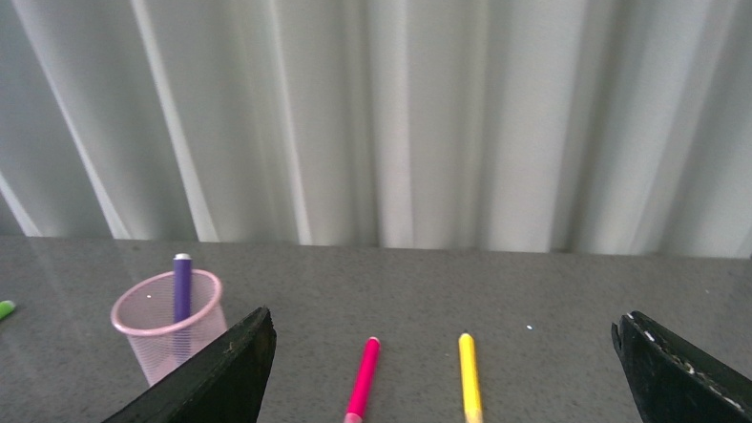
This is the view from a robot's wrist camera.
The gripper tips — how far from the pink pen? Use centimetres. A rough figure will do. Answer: 31 centimetres.
